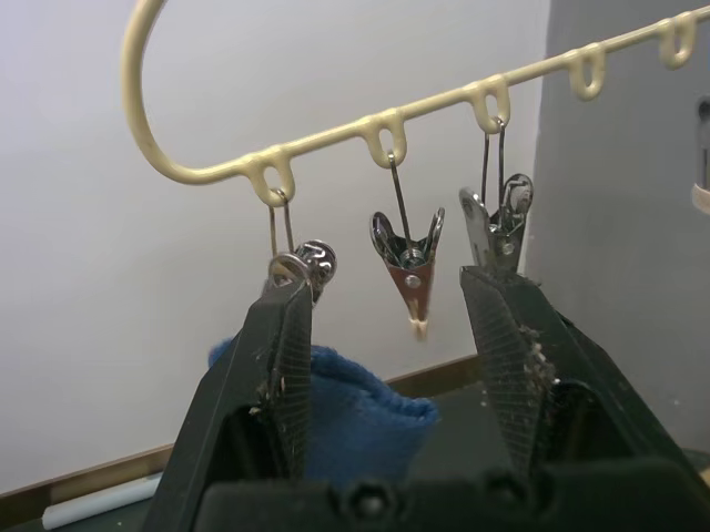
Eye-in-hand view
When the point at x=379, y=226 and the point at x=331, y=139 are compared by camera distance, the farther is the point at x=331, y=139.
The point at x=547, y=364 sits 67 mm from the camera.
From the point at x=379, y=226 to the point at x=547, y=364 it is 51 mm.
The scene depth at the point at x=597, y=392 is 63 mm.
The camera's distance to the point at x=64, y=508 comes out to 945 mm.
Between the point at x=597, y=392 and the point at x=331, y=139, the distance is 154 mm.
